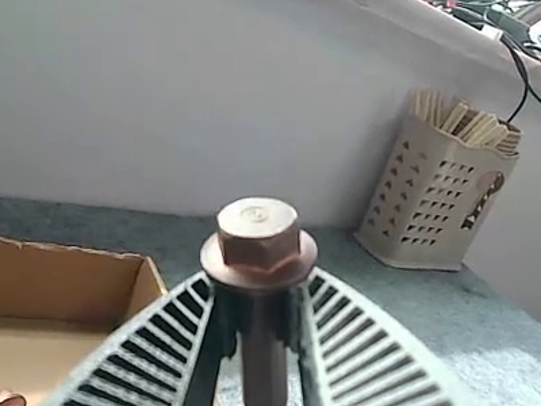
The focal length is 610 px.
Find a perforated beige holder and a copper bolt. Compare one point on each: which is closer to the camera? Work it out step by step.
Perforated beige holder: pixel (438, 186), depth ≈ 60.0 cm
Copper bolt: pixel (257, 253), depth ≈ 11.1 cm
Compare the depths: 11.1 < 60.0
Answer: copper bolt
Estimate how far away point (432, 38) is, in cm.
56.7
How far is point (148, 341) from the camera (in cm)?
10.6
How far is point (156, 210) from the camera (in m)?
0.558
